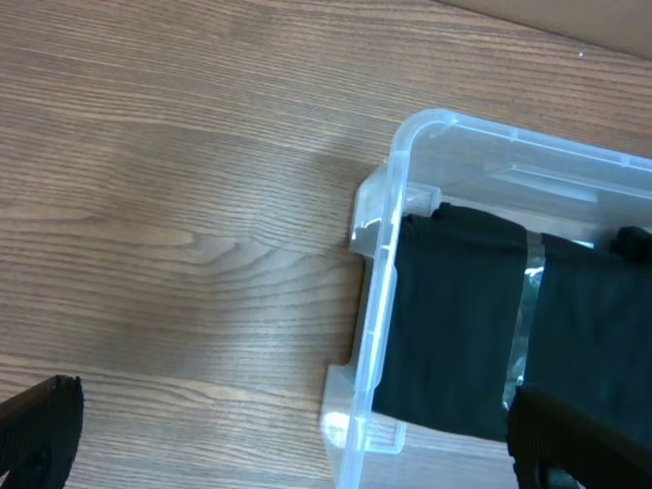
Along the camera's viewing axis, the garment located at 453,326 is 32.6 cm out.
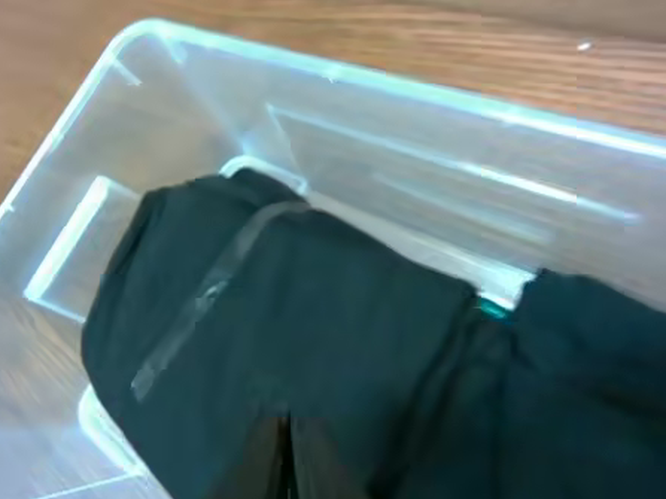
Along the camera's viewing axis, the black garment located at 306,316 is 22.3 cm out.
